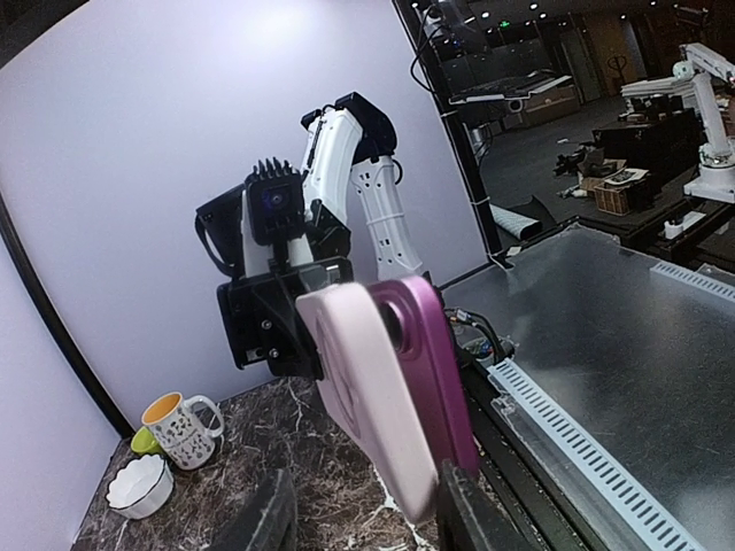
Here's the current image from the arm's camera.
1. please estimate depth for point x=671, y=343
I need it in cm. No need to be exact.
42cm
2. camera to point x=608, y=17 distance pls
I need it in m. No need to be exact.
4.20m
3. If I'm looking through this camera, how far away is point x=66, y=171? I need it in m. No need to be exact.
0.67m
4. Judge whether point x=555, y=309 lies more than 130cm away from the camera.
no
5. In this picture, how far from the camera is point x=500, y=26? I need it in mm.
4389mm
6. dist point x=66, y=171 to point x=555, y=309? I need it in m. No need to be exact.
1.01m
